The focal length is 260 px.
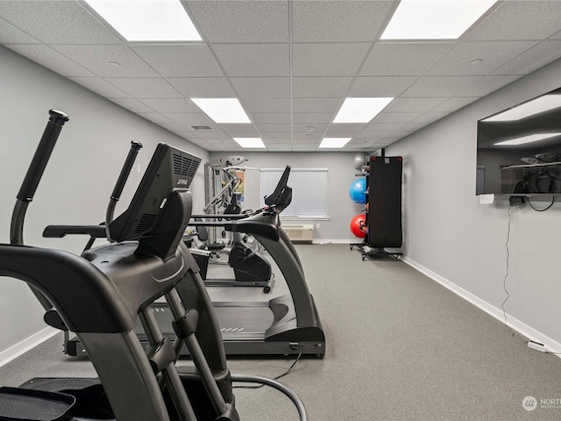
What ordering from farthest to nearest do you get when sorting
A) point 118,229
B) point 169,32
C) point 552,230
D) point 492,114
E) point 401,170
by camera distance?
point 401,170, point 492,114, point 552,230, point 169,32, point 118,229

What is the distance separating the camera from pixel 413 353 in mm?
2110

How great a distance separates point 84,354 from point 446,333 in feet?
10.1

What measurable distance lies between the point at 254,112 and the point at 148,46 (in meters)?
1.71

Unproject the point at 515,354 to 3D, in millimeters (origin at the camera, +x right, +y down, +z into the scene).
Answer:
(1874, 1149, 2113)

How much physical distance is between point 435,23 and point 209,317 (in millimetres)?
2253

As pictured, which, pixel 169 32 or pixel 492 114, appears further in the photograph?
pixel 492 114

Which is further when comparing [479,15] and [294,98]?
[294,98]

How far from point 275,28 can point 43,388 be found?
2.37 metres

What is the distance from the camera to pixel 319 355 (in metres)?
2.04

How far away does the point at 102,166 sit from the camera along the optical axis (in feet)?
9.74

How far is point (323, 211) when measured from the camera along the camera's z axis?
699cm

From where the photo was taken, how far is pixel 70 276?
61 cm

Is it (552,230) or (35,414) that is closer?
(35,414)

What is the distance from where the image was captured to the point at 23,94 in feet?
6.93

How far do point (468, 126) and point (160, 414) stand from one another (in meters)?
4.03

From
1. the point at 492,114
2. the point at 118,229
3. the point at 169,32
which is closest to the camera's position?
the point at 118,229

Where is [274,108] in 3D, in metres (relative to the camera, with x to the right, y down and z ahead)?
(-0.08, -1.31, 3.41)

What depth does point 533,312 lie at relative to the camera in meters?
2.38

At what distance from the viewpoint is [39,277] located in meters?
0.62

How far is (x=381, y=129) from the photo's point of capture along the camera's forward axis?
14.8 ft

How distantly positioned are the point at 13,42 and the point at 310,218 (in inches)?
233

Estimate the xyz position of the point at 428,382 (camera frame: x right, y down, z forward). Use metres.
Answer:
(1.00, 1.16, 1.79)
